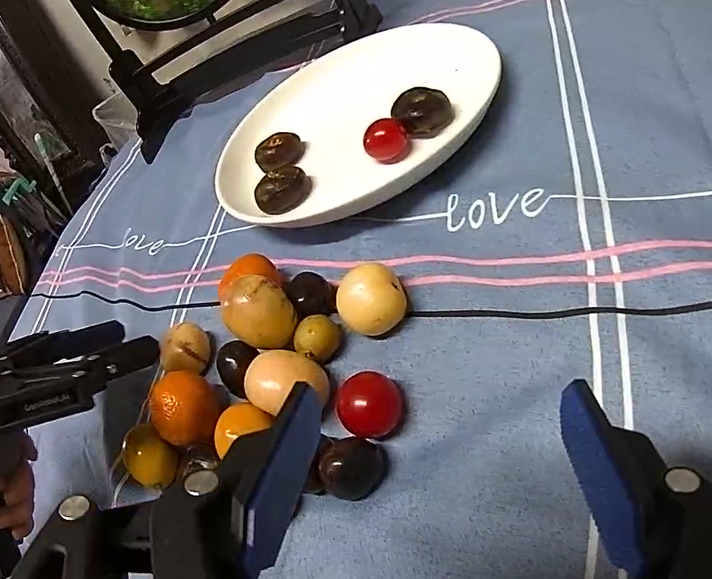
Query: Depth ordering question: the spot at <581, 340> in front of the spot at <163, 6> relative to the camera? Yes or no?
Result: yes
Query: I'm checking: the spot at <668, 251> further than 9 centimeters from the camera? Yes or no?
Result: yes
Query: Estimate the camera's range to the spot at <666, 168>.
Result: about 21.3 centimeters
Query: Please tell me the depth of the spot at <466, 253> as seen from the camera.
Result: about 25.9 centimeters
Query: What's the distance to the spot at <492, 298> from the camera position?
Result: about 23.3 centimeters
Query: What distance is the spot at <409, 409> from the camera at?
Result: about 22.5 centimeters
